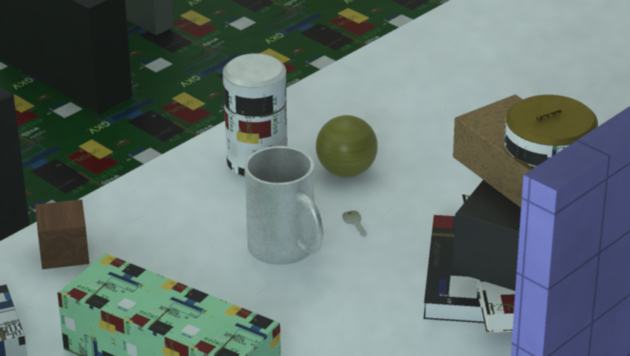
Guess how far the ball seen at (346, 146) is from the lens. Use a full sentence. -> In camera coordinates, the ball seen at (346, 146) has a depth of 1.86 m.
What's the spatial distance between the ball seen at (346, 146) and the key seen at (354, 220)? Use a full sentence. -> In the real scene, the ball seen at (346, 146) and the key seen at (354, 220) are separated by 0.08 m, point to point.
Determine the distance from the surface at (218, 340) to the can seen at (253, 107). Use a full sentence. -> The straight-line distance between the surface at (218, 340) and the can seen at (253, 107) is 0.35 m.
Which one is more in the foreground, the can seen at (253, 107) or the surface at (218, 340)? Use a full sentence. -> Of the two, the can seen at (253, 107) and the surface at (218, 340), the one nearest the camera is the surface at (218, 340).
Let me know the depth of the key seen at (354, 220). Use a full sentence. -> Seen from the camera, the key seen at (354, 220) lies at a depth of 1.83 m.
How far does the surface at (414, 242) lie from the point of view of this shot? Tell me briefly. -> The surface at (414, 242) is at a depth of 1.81 m.
